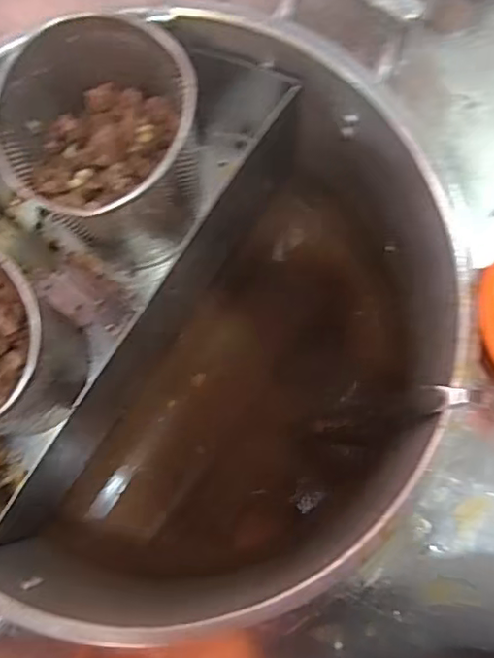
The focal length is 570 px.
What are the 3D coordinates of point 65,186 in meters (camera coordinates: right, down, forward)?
(-0.151, -0.113, 0.491)

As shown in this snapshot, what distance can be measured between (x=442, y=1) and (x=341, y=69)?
17.4 centimetres

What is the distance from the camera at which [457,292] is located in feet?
1.368

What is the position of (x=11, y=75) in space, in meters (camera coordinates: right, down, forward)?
(-0.176, -0.182, 0.452)

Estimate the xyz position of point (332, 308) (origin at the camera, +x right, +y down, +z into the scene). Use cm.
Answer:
(9.2, -1.7, 64.4)

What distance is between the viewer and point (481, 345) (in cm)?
40.9

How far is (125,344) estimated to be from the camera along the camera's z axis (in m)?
0.447

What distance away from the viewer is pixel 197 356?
0.635 metres

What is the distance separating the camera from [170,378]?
625mm

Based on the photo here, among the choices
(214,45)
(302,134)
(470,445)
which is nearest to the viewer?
(470,445)

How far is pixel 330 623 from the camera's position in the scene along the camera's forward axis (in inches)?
15.93

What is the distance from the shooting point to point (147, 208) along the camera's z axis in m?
0.498

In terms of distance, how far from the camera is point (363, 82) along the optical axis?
0.459 m

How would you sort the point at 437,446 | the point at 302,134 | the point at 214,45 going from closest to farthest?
the point at 437,446
the point at 214,45
the point at 302,134

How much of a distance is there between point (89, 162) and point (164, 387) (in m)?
0.236

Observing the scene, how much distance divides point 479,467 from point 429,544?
0.071 meters

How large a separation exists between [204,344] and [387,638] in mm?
357

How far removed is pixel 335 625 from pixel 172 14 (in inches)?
18.74

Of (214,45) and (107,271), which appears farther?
(107,271)

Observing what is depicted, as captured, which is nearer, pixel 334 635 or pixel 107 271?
pixel 334 635

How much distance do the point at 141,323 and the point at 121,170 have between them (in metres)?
0.148

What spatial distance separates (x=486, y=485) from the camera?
0.431 m

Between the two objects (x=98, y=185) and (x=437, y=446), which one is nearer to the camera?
(x=437, y=446)
